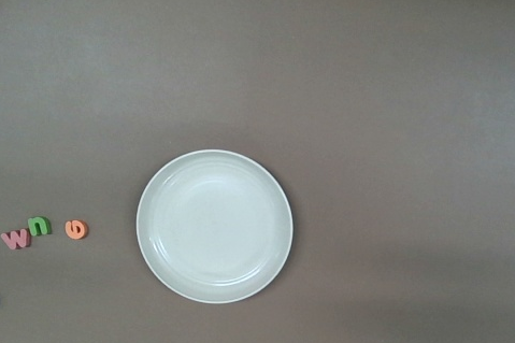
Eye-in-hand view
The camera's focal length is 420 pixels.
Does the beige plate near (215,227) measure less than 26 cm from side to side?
Yes
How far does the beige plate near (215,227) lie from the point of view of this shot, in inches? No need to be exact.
About 22 in
